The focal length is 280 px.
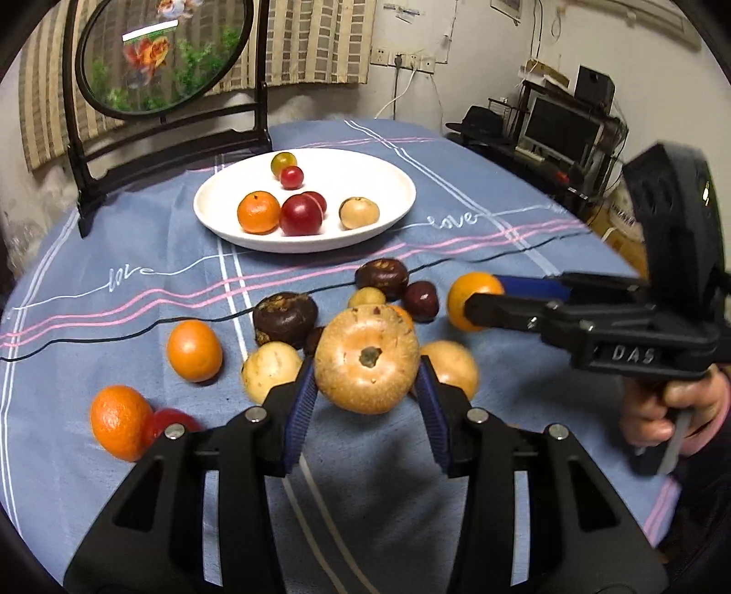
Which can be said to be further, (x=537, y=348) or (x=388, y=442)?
(x=537, y=348)

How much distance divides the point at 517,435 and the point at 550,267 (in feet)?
0.899

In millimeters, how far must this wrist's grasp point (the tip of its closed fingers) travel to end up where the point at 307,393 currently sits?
41

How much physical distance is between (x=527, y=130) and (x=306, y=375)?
1.716 meters

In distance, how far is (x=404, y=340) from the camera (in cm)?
10.8

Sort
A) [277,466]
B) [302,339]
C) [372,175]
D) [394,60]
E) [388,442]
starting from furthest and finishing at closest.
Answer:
1. [394,60]
2. [372,175]
3. [302,339]
4. [388,442]
5. [277,466]

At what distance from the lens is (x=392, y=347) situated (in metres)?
0.106

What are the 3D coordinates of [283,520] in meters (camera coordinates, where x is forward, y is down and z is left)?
(0.105, 0.121, 0.043)

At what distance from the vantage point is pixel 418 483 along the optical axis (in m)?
0.127

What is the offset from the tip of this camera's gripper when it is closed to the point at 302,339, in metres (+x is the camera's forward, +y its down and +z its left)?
(0.043, -0.003, 0.040)

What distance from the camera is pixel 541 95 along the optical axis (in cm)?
103.6

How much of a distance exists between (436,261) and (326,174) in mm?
214

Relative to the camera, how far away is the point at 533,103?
1089 millimetres

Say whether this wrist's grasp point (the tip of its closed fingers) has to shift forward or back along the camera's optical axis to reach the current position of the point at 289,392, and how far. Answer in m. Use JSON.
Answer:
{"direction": "back", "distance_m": 0.042}

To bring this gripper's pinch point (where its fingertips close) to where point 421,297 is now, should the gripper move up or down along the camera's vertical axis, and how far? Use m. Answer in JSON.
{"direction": "up", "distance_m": 0.029}

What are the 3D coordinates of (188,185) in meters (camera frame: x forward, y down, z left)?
(0.342, -0.157, 0.268)

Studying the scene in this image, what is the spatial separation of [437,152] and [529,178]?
0.721m

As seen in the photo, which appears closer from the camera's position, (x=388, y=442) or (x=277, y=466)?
(x=277, y=466)

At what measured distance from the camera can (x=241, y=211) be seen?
0.798 feet

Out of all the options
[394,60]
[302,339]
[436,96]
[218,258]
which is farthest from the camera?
[436,96]

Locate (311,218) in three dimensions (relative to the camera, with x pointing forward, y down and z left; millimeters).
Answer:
(237, -62, 47)

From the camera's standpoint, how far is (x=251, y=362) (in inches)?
5.54

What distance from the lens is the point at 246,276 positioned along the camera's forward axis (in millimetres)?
223

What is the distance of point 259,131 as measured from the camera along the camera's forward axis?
1.322 ft

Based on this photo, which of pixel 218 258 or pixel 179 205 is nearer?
pixel 218 258

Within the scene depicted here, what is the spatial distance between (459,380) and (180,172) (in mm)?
512

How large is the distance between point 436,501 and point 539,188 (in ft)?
3.762
